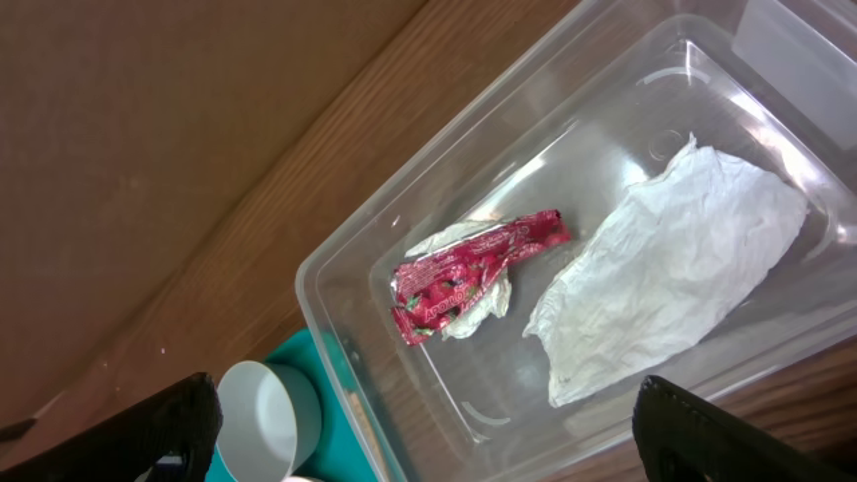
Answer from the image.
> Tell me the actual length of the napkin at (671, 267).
0.180 m
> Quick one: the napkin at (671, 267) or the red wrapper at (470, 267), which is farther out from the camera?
the red wrapper
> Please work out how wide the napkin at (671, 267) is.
0.091 m
